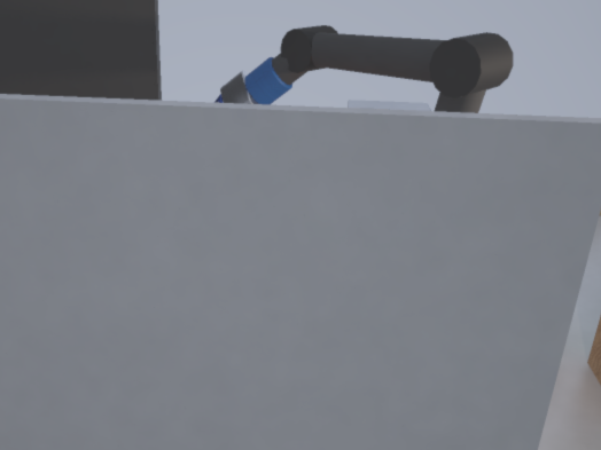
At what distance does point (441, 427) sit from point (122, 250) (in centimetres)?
43.7

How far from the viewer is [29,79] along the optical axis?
4.083ft

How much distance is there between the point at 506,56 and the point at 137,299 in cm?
57.0

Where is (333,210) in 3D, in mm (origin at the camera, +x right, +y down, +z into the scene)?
(34, -15, 739)

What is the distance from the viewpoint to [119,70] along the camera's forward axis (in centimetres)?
126.7

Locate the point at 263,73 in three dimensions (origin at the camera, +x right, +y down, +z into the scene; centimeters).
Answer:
(-6.9, -27.6, 128.4)

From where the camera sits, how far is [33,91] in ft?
4.113

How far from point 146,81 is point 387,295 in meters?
0.721

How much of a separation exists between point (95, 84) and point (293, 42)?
1.210ft

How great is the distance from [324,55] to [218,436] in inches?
26.03

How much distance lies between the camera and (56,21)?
3.986ft

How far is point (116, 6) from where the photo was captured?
1223mm

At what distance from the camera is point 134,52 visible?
49.56 inches

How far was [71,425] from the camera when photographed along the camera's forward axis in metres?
0.869

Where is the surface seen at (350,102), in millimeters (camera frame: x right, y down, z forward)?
(194, -483, 2798)

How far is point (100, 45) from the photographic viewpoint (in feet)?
4.080

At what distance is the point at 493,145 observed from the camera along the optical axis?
707 mm
